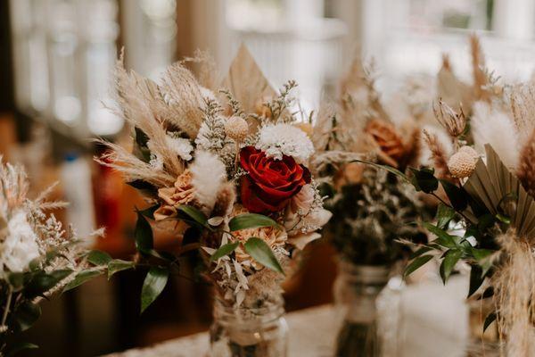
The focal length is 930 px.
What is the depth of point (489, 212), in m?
0.998
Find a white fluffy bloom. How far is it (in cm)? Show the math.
Position in the image: (495, 133)
Opposite edges: (473, 104), (517, 163)
Size in the image = √((517 - 473)² + (163 - 104)²) = 74 px
Real size ≈ 7.7 cm
Distance from the camera = focal length × real size / size in the image = 930 × 7.7 / 74 = 96.8 cm
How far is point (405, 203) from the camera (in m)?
1.247
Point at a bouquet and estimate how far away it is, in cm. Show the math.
Position in the image: (218, 178)
Opposite edges: (174, 65), (270, 303)
Size in the image = √((270 - 174)² + (303 - 65)²) = 257 px
Real size ≈ 27.2 cm
Distance from the camera = focal length × real size / size in the image = 930 × 27.2 / 257 = 98.4 cm
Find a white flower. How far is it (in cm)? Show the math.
Position in the image: (207, 178)
Opposite edges: (207, 152), (207, 213)
Size in the image = 213 - 152 = 61 px
Real size ≈ 6.2 cm
Distance from the camera = focal length × real size / size in the image = 930 × 6.2 / 61 = 94.5 cm
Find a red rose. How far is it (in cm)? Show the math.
Position in the image: (269, 180)
Opposite edges: (242, 178), (309, 182)
Size in the image = √((309 - 242)² + (182 - 178)²) = 67 px
Real size ≈ 7.1 cm
Distance from the camera = focal length × real size / size in the image = 930 × 7.1 / 67 = 98.6 cm
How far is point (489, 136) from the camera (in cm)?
98.7
